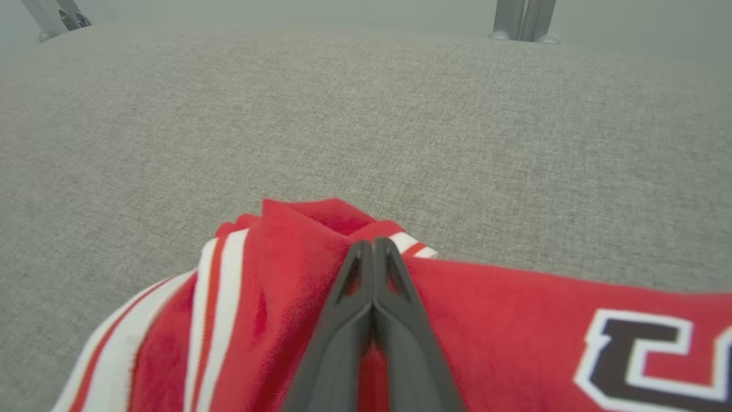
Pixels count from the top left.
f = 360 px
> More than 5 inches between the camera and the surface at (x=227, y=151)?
Yes
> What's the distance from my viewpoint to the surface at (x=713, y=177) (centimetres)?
About 15.3 centimetres.
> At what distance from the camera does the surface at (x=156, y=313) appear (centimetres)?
10.0 centimetres.
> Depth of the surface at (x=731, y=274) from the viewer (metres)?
Looks like 0.123 metres.
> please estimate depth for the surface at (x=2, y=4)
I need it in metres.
Approximately 0.685 metres.
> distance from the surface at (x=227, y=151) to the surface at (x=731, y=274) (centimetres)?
Around 22.2 centimetres.
